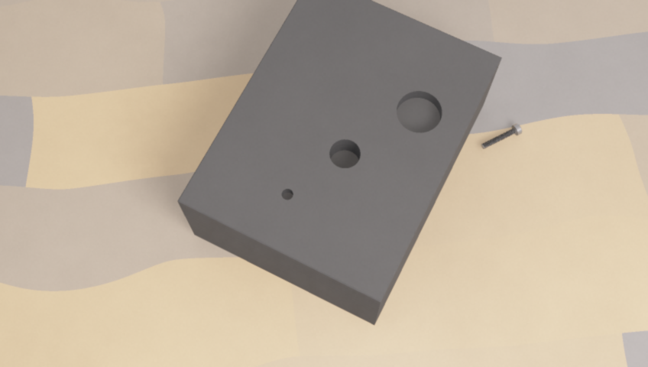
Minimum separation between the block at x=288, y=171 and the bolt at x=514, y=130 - 8 millimeters
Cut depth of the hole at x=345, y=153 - 13 millimeters
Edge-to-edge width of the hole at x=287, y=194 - 5 millimeters
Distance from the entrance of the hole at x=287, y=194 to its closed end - 5 millimeters
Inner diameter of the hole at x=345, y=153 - 14 millimeters
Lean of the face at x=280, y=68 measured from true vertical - 90 degrees
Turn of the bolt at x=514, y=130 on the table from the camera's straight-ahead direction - 63 degrees
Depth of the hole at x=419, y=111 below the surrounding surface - 7 millimeters
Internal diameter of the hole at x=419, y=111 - 20 millimeters
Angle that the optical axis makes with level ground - 70 degrees
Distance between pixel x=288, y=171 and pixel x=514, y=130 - 126 millimeters
